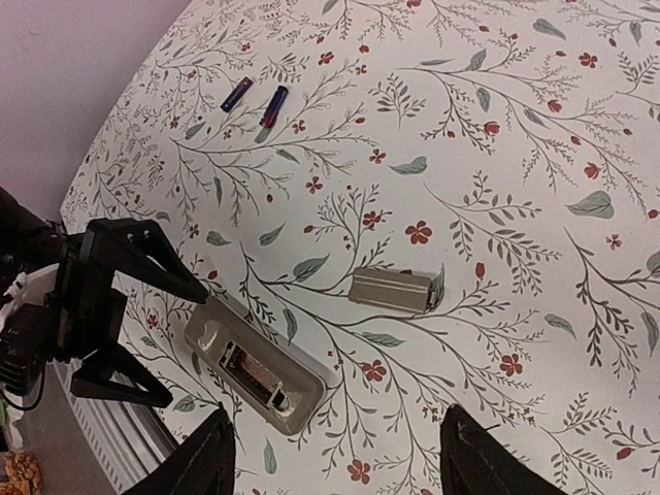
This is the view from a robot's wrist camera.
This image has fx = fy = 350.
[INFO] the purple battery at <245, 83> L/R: left
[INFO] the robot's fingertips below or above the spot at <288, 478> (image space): above
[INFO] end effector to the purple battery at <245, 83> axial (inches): 12.4
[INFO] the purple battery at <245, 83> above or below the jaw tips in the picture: above
